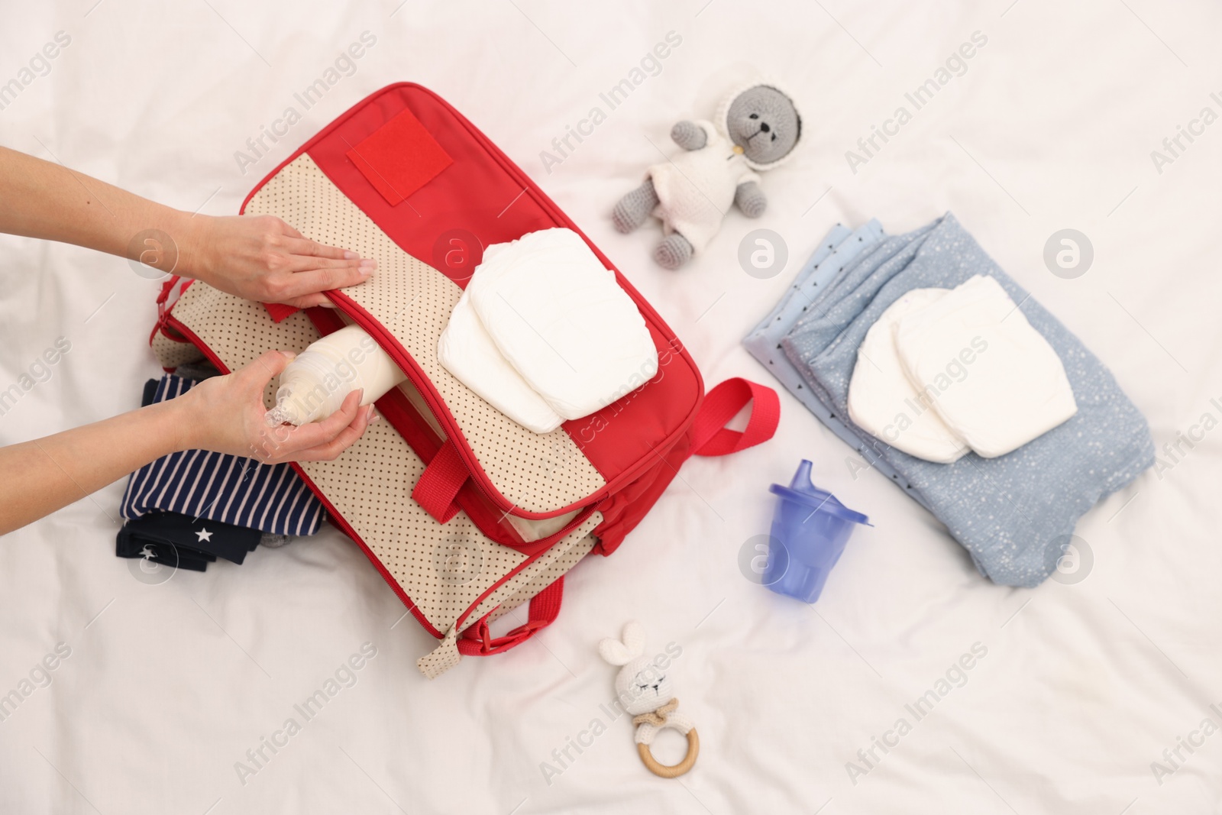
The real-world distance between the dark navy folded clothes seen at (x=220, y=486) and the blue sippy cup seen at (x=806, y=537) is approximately fifty-three centimetres.
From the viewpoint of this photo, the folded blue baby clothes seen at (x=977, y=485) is ninety-four centimetres away.
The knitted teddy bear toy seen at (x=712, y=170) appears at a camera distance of ninety-eight centimetres.
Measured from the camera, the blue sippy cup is ninety-three centimetres away.
